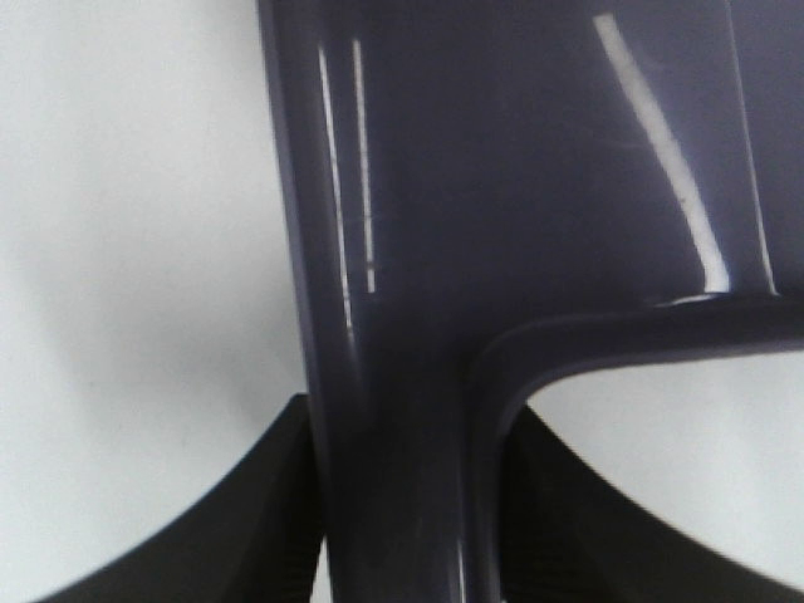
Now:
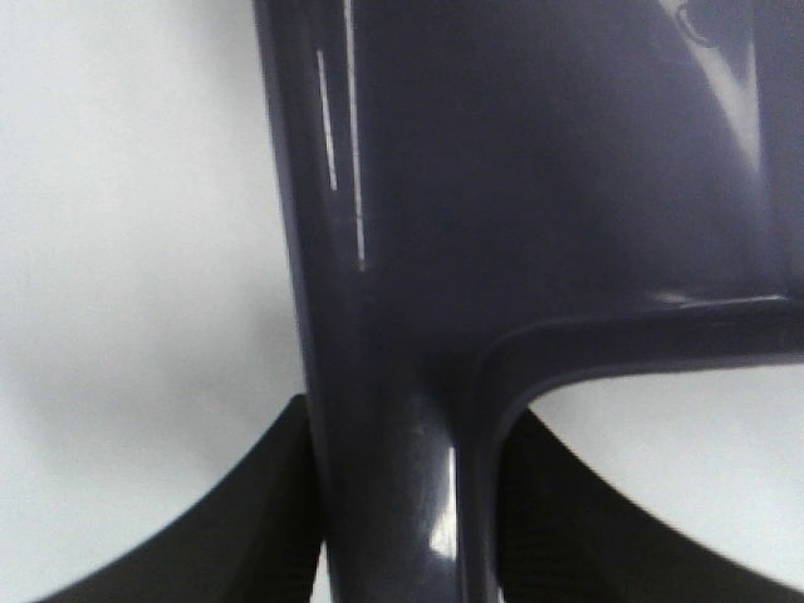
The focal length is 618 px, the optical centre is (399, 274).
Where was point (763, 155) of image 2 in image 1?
out of view
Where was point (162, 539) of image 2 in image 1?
on the gripper
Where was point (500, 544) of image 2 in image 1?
on the gripper
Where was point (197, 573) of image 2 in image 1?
on the gripper
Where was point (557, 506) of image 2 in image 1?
on the gripper
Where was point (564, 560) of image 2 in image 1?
on the gripper
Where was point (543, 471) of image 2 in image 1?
on the gripper
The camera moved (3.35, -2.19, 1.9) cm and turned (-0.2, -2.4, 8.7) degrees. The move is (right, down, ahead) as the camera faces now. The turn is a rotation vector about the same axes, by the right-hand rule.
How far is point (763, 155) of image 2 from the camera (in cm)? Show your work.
In image 1: out of view, so can't triangulate
Depth ≈ 12.9 cm
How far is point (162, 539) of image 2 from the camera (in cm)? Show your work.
In image 1: it moves with the camera, so can't triangulate
Depth ≈ 7.2 cm
